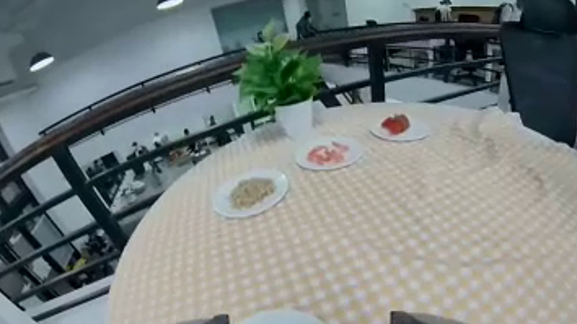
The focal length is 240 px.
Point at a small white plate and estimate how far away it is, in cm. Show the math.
Position in the image: (308, 145)
Opposite edges: (295, 153), (362, 153)
Size in pixels = 362 - 295 = 67 px
True size ~ 15.8 cm
Distance from the camera = focal length * true size / size in pixels = 240 * 15.8 / 67 = 56.6 cm
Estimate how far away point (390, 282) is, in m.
0.287
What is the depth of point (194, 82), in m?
0.781
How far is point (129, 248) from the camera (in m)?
0.418
